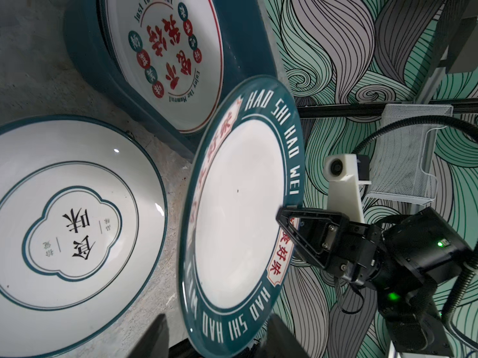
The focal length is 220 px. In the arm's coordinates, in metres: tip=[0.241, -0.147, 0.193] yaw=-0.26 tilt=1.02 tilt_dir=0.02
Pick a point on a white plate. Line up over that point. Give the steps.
White plate: at (39, 211)
Where the gripper would land: (184, 309)
Offset right in the picture ≈ 0.003 m
Offset up in the picture ≈ 0.021 m
Picture right, in the arm's axes = (cos(yaw), sin(yaw)) = (cos(-0.26), sin(-0.26)) = (0.966, -0.257)
Picture up, in the arm's axes = (-sin(yaw), cos(yaw)) = (0.257, 0.966)
Move = offset right · picture right + offset up · picture up = 0.003 · (0.966, -0.257) + 0.021 · (0.257, 0.966) = (0.008, 0.020) m
Goal = tip + move = (0.241, -0.147) + (0.008, 0.020) = (0.249, -0.127) m
Length of the move = √(0.008² + 0.020²) = 0.022 m
Lined up before the move (within 0.02 m)? 0.022 ≥ 0.02, so no
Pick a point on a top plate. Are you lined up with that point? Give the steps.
Top plate: at (235, 249)
Where the gripper would land: (184, 309)
Offset right in the picture ≈ 0.088 m
Offset up in the picture ≈ -0.010 m (as if seen from straight overhead; perspective puts the point's pixel above the landing spot)
Picture right, in the arm's axes = (cos(yaw), sin(yaw)) = (cos(-0.26), sin(-0.26)) = (0.966, -0.257)
Picture up, in the arm's axes = (-sin(yaw), cos(yaw)) = (0.257, 0.966)
Move = offset right · picture right + offset up · picture up = 0.088 · (0.966, -0.257) + (-0.010) · (0.257, 0.966) = (0.082, -0.032) m
Goal = tip + move = (0.241, -0.147) + (0.082, -0.032) = (0.323, -0.179) m
Length of the move = √(0.082² + (-0.032)²) = 0.088 m
Lined up (within 0.02 m)? 0.088 ≥ 0.02, so no
